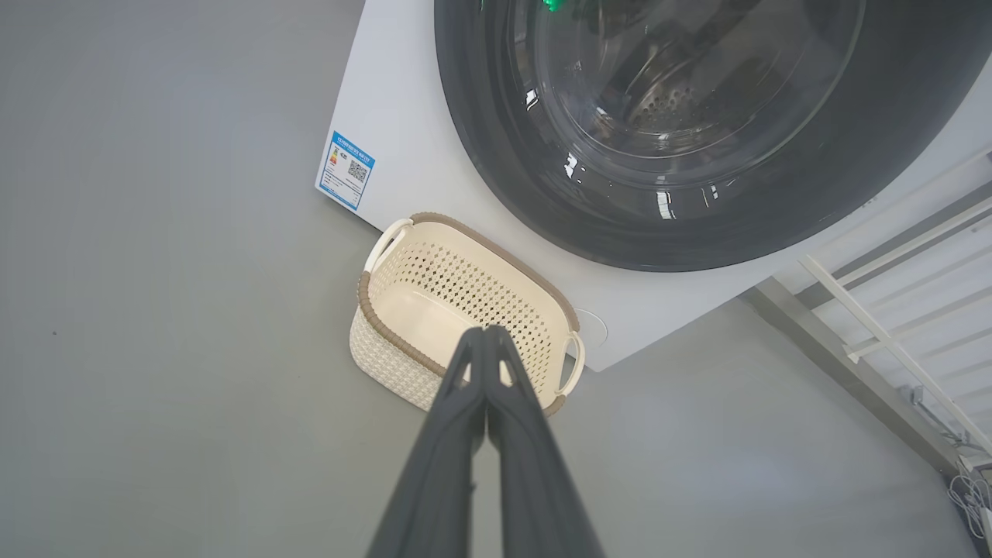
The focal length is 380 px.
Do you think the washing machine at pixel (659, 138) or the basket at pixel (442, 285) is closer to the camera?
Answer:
the washing machine
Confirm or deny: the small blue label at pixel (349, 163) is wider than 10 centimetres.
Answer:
No
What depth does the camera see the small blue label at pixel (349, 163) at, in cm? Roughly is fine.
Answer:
Estimated at 51 centimetres.
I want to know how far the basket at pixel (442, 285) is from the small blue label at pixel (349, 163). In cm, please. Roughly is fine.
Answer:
Just about 21 centimetres.
